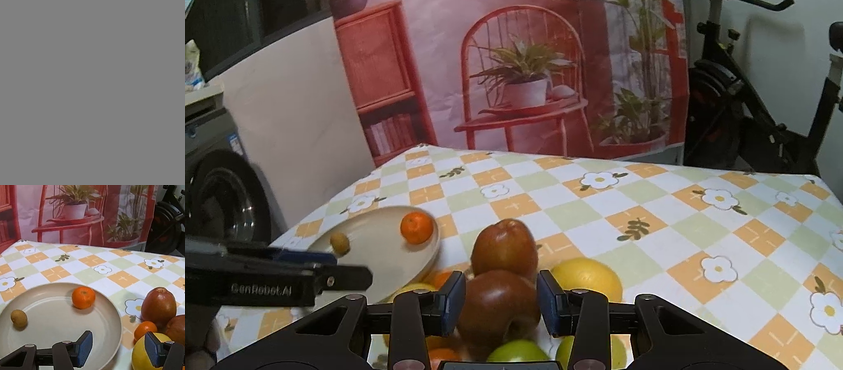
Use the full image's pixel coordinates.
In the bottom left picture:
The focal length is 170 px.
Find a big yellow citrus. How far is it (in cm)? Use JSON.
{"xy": [141, 359], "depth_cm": 18.4}
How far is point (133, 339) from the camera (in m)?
0.258
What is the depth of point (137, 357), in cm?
18.8
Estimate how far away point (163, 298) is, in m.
0.262
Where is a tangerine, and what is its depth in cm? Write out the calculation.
Pixel: (83, 297)
Endpoints: (71, 298), (95, 298)
Size in pixels = 95 - 71 = 24 px
Physical size ~ 4.0 cm
Distance from the camera = focal length * physical size / size in pixels = 170 * 4.0 / 24 = 28.3 cm
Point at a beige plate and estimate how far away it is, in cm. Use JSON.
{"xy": [49, 326], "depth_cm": 24.9}
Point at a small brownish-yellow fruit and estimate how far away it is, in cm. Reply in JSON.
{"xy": [18, 319], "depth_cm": 22.5}
